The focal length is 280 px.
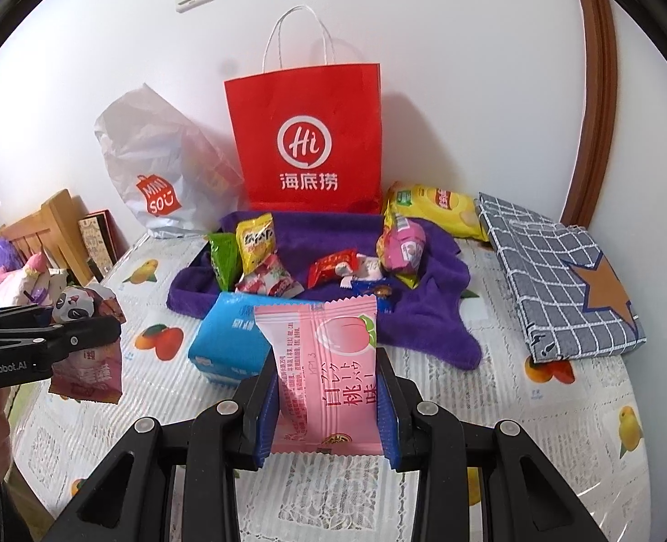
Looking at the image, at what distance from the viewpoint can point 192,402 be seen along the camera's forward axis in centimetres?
24.3

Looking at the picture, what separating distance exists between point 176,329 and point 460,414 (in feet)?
1.142

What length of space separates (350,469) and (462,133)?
54.0 centimetres

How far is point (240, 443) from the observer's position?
64mm

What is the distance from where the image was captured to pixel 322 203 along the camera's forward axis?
44.3cm

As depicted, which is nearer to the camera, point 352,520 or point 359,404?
point 359,404

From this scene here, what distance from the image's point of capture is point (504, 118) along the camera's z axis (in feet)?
1.309

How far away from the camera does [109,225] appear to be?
0.681 meters

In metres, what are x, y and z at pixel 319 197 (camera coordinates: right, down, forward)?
(-0.022, -0.117, 0.437)

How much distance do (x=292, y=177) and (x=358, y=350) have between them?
374 mm

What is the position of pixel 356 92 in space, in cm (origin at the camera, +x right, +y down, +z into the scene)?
(3.1, -23.8, 31.7)

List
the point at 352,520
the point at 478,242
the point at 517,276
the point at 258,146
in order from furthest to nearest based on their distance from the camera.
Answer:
the point at 478,242, the point at 258,146, the point at 517,276, the point at 352,520

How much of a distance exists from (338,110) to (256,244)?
0.704 feet

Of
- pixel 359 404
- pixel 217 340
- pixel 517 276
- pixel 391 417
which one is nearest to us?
pixel 391 417

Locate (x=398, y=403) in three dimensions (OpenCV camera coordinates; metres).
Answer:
(0.020, 0.040, 0.078)

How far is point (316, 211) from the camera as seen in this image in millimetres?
452

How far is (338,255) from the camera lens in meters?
0.364

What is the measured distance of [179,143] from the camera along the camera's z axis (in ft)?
1.226

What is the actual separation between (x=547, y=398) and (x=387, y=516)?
0.676ft

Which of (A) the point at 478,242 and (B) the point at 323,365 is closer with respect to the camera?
(B) the point at 323,365

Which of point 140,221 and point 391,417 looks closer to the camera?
point 391,417

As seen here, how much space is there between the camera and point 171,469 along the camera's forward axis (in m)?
0.057

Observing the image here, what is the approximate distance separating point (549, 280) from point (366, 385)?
378 mm
